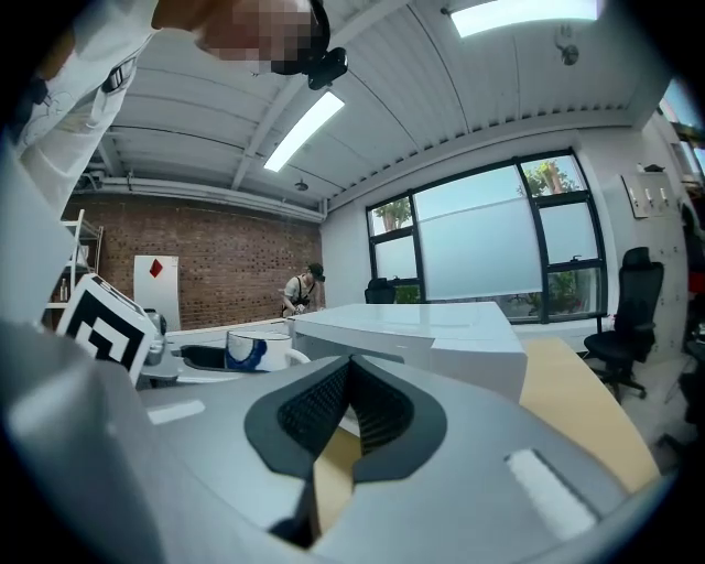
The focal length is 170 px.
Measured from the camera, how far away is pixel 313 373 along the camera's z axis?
8.2 centimetres

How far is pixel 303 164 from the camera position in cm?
211.7

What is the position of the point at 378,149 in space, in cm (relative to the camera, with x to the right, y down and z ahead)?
(34.5, -178.3, 192.1)

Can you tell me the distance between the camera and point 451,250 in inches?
82.62

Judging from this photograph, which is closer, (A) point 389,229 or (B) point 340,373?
(B) point 340,373

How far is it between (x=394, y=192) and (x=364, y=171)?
0.612 m

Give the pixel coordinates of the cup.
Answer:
(256, 351)

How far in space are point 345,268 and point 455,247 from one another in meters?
1.935

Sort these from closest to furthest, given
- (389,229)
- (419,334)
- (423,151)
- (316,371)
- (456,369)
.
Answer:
(316,371) → (456,369) → (419,334) → (423,151) → (389,229)

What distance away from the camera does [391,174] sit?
231.5cm

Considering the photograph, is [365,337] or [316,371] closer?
[316,371]

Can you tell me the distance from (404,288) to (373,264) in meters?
0.709

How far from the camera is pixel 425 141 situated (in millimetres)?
1728

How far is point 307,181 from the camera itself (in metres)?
2.557

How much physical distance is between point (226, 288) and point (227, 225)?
40.24 inches

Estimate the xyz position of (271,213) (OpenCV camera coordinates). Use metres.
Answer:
(-1.508, -1.232, 2.782)

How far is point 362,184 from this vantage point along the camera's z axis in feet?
8.840

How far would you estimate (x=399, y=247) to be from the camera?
2.647 meters
